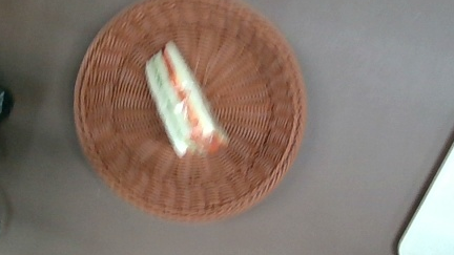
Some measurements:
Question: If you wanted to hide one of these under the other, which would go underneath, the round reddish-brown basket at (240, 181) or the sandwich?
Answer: the sandwich

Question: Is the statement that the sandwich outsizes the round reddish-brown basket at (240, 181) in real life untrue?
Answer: yes

